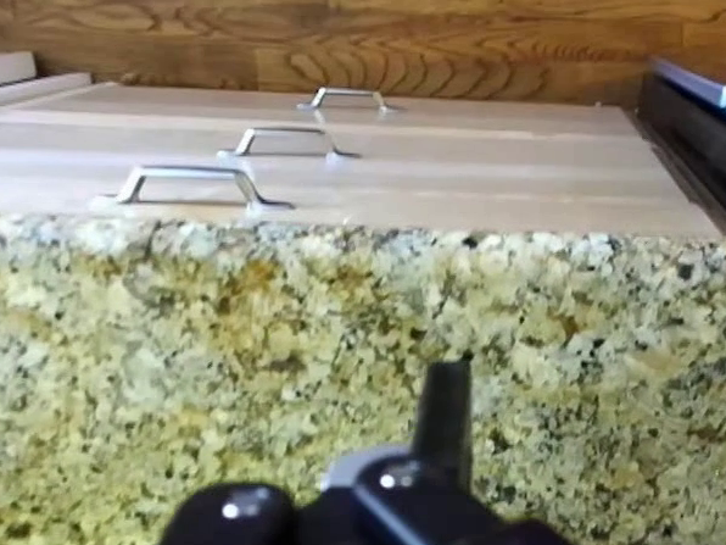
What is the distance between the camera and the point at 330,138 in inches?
35.07

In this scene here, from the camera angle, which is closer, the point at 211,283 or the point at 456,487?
the point at 456,487

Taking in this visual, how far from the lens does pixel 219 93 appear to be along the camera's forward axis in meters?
1.298

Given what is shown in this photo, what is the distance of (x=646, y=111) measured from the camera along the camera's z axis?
49.52 inches

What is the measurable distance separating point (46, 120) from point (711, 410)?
734 millimetres

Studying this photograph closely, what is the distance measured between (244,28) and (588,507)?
1.029 metres

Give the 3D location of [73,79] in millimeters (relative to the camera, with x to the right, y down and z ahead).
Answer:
(-385, -261, 1343)

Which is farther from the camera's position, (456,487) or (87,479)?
(87,479)

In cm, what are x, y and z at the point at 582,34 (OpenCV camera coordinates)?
(32.0, -34.7, 129.1)

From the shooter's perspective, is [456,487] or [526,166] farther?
[526,166]

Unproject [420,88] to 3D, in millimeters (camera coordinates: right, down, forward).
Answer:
(89, -271, 1348)

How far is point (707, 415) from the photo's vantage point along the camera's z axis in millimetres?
474

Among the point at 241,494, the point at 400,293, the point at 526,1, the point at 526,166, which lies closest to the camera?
the point at 241,494

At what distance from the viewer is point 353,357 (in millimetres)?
498

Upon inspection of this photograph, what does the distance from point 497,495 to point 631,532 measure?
3.28 inches

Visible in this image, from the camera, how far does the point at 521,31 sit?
4.274ft

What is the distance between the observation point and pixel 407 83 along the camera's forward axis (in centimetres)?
134.8

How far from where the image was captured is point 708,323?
1.510ft

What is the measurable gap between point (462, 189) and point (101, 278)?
27.4 centimetres

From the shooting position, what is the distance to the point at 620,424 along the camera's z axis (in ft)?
1.590

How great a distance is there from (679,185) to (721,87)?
12.7 cm

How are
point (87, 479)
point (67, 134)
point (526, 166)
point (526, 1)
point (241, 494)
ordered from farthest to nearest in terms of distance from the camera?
1. point (526, 1)
2. point (67, 134)
3. point (526, 166)
4. point (87, 479)
5. point (241, 494)
